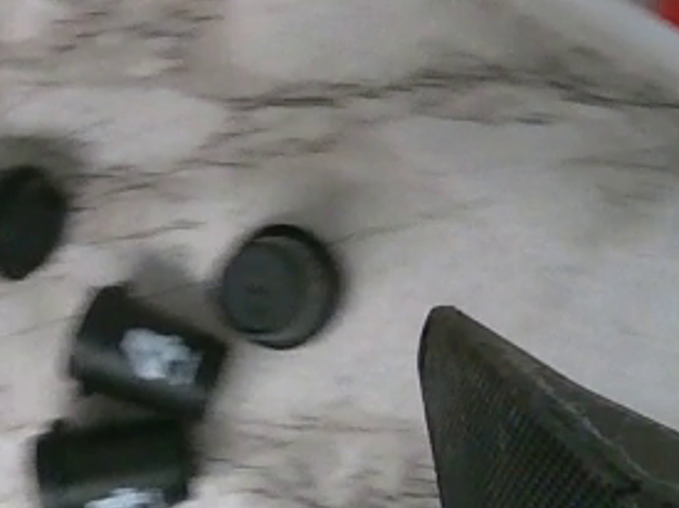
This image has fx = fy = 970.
Prompt: How far into the scene is the spot at pixel (653, 97), counting from the camera? No need to be exact. Spell it out.
Response: Two hundred eighty-three millimetres.

Prompt: How far into the scene is the spot at pixel (423, 146), counting from the camera? No need to be exact. Spell it out.
Response: Two hundred ninety millimetres.

Prompt: How far into the scene is the spot at pixel (591, 341), counting from the camera? No need to be exact. Spell it out.
Response: Two hundred eighty-one millimetres.

Prompt: How far into the scene is the spot at pixel (40, 154), counting from the camera? No need to be exact. Spell it out.
Response: Three hundred five millimetres.

